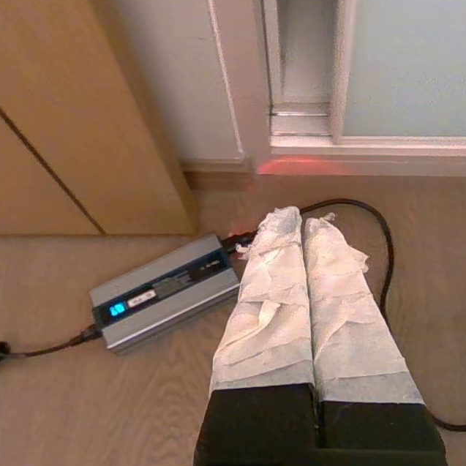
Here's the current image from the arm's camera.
The z-distance from the camera to the grey power box is twenty-eight inches.
The estimated width of the grey power box is four inches.
